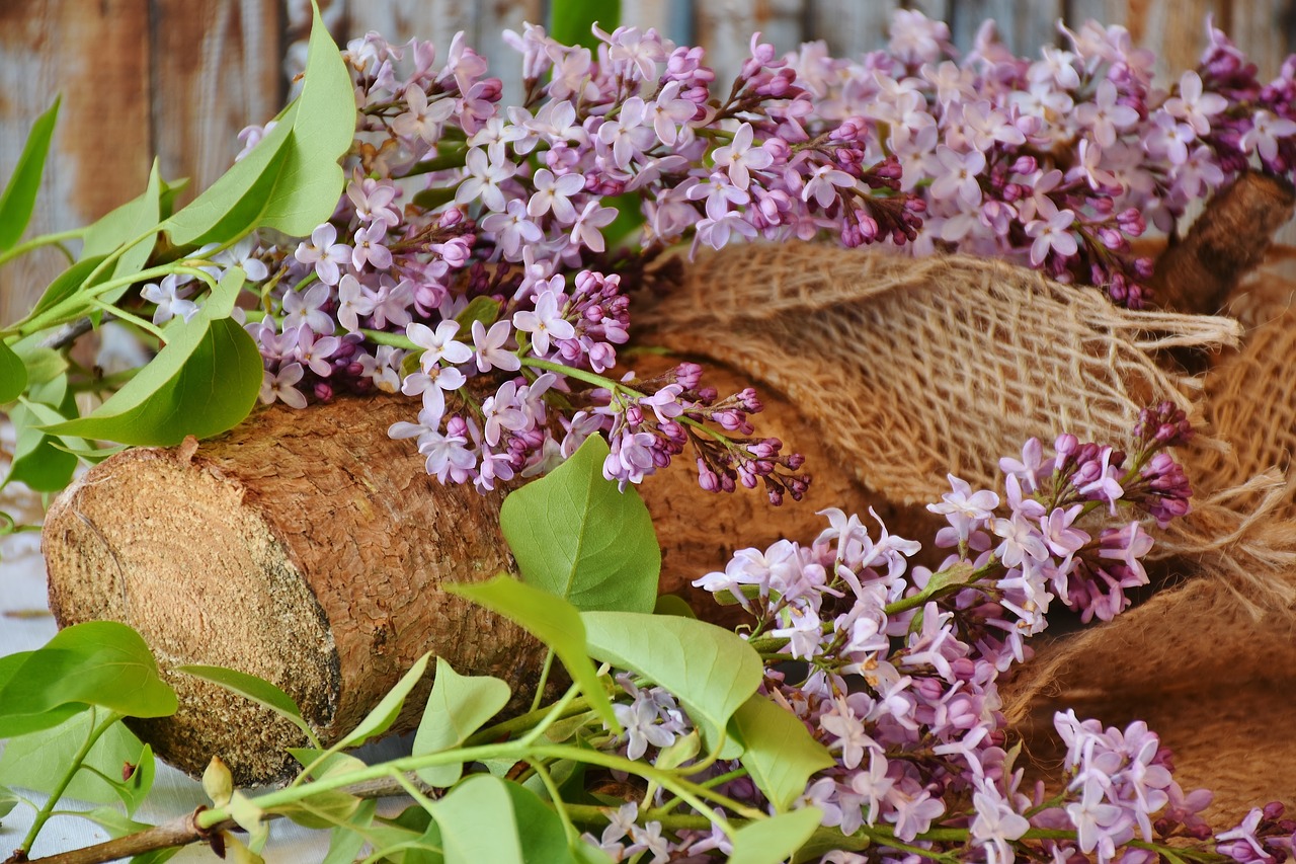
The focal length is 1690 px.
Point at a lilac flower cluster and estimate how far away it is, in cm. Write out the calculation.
Location: (549, 249)
Edge pixels: (160, 306), (891, 161)
Size in pixels = √((891 - 160)² + (306 - 161)²) = 745 px
Physical size ≈ 21.4 cm
Depth = focal length · physical size / size in pixels = 1690 · 21.4 / 745 = 48.5 cm
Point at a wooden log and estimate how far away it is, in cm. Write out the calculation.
Location: (342, 567)
Edge pixels: (51, 600), (867, 502)
Size in pixels = √((867 - 51)² + (600 - 502)²) = 822 px
Physical size ≈ 22.3 cm
Depth = focal length · physical size / size in pixels = 1690 · 22.3 / 822 = 45.8 cm
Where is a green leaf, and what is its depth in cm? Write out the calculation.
Location: (183, 382)
Edge pixels: (56, 434), (248, 335)
Size in pixels = √((248 - 56)² + (434 - 335)²) = 216 px
Physical size ≈ 5.6 cm
Depth = focal length · physical size / size in pixels = 1690 · 5.6 / 216 = 43.8 cm
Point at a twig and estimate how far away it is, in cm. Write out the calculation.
Location: (189, 832)
Edge pixels: (3, 863), (438, 789)
Size in pixels = √((438 - 3)² + (863 - 789)²) = 441 px
Physical size ≈ 10.4 cm
Depth = focal length · physical size / size in pixels = 1690 · 10.4 / 441 = 39.9 cm
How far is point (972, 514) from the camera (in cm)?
43.4
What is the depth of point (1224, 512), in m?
0.50
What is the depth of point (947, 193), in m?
0.53
